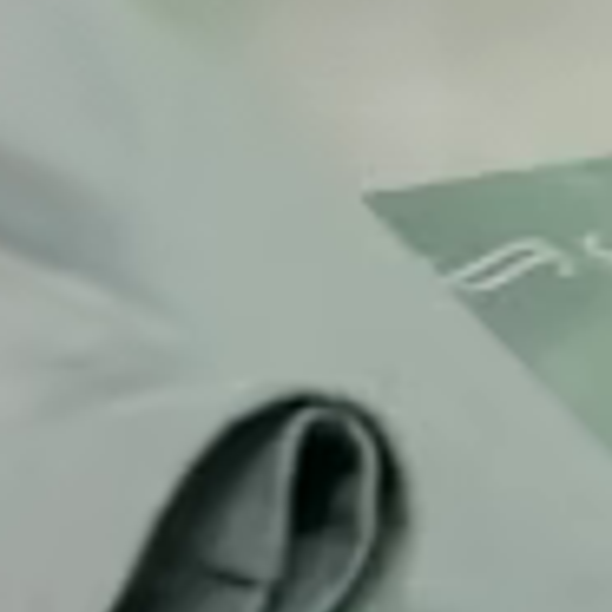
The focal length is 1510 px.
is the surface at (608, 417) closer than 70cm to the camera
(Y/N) Y.
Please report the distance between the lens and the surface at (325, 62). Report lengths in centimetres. ~34.4cm.
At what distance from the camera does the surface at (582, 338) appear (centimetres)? ~32.8cm.
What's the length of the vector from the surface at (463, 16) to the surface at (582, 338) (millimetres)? ~71mm.
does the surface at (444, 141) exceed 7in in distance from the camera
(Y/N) Y.
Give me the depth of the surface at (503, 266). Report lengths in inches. ~13.1in.
